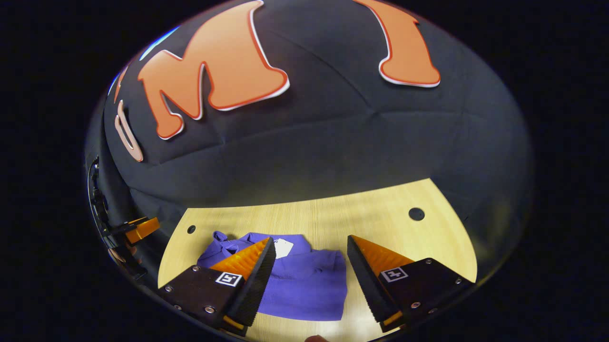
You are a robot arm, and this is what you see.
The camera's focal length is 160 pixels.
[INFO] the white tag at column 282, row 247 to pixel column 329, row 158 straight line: 11.3 in
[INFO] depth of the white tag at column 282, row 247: 14.2 in
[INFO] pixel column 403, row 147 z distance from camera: 12.1 in
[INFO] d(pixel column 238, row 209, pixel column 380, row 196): 20.5 in
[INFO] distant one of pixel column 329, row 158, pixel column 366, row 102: pixel column 329, row 158
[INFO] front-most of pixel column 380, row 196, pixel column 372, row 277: pixel column 372, row 277
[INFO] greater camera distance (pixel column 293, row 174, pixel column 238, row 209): pixel column 238, row 209
